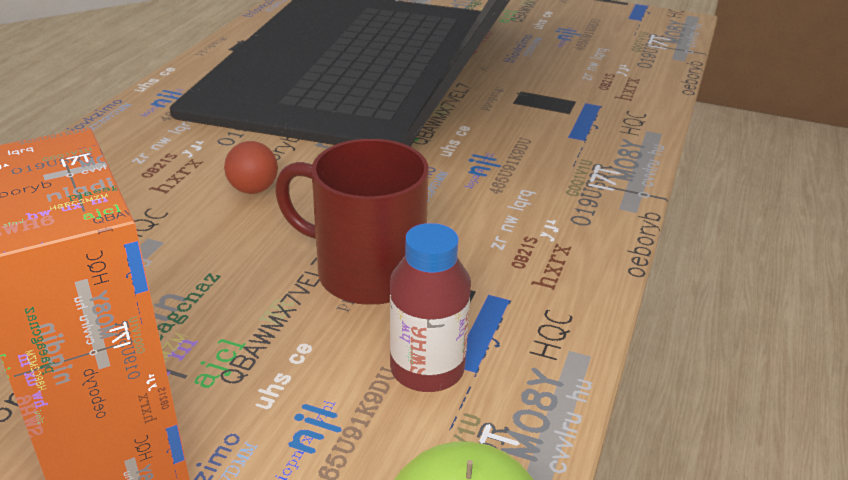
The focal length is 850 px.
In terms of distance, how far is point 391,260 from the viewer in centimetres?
56.7

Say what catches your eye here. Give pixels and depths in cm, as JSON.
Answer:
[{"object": "ball", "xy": [250, 167], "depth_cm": 66.8}, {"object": "bottle", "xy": [429, 311], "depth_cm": 48.2}]

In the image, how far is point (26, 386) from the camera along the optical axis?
1.171ft

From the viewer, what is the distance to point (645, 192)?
0.71 metres

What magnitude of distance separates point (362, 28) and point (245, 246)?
0.41 metres

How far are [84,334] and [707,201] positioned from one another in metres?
1.77

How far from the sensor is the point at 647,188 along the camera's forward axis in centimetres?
71.8

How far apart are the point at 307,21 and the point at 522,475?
2.325 feet

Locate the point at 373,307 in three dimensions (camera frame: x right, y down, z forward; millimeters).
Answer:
(-35, 47, 583)

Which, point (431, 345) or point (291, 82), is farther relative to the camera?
point (291, 82)

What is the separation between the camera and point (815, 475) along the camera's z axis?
1304 millimetres

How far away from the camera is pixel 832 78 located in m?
2.18

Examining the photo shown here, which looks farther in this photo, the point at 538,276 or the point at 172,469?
the point at 538,276

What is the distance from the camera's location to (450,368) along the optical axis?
0.51 meters

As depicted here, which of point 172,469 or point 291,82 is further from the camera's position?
point 291,82

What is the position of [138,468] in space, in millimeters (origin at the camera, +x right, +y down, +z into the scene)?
(-139, 111, 413)

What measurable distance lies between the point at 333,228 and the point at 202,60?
0.43 m

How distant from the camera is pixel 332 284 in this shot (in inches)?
23.13
